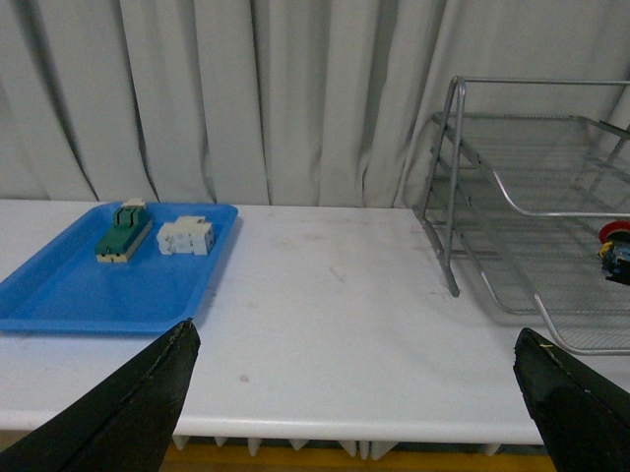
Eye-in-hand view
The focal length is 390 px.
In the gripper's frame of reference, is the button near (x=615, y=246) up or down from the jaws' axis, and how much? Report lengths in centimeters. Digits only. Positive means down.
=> 14.0
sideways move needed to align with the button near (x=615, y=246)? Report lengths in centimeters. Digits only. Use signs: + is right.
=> 31.0
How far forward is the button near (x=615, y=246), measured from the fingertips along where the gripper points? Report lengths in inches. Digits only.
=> 10.9
